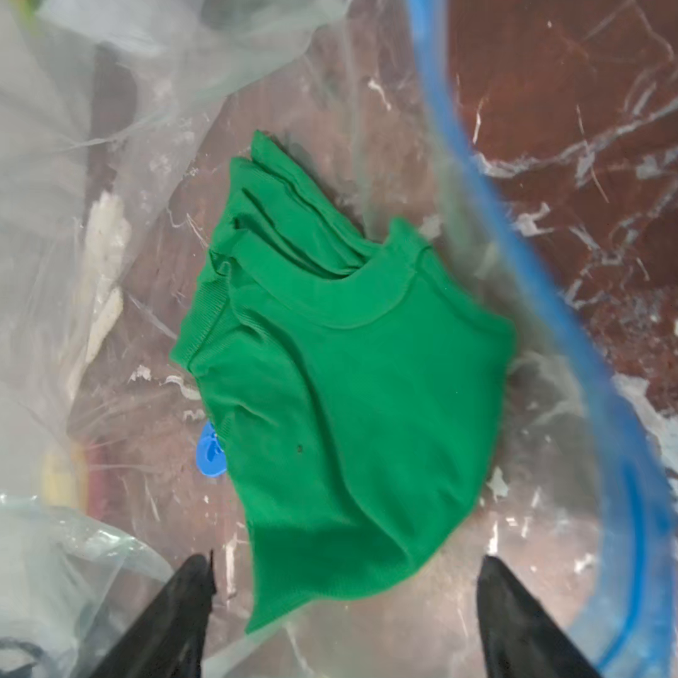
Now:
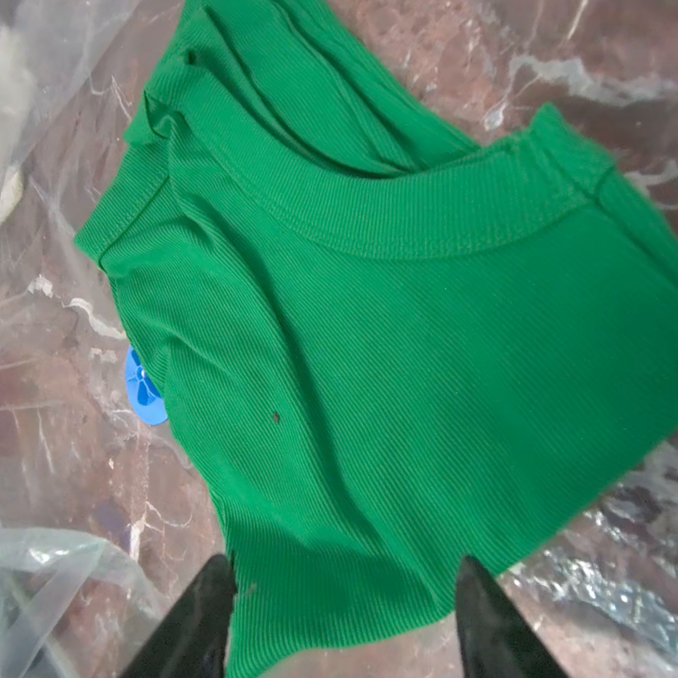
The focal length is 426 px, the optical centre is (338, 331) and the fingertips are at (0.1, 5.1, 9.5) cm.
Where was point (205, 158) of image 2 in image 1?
[252, 284]
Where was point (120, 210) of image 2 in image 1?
[197, 328]
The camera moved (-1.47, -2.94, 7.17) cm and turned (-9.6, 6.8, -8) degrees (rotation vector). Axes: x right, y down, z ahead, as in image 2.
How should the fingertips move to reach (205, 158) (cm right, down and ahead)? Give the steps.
Match in image 1: (252, 284)
Lens distortion: small, but non-square pixels can throw off triangulation
Depth by eye ≈ 19.6 cm
Right of the camera ≈ -6.1 cm
Down from the camera ≈ -7.4 cm
Offset = (right, down, depth) - fingertips = (-6.1, -7.4, 19.6) - (0.1, 5.1, 9.5) = (-6.2, -12.5, 10.1) cm
Is that point where the fingertips would close? no
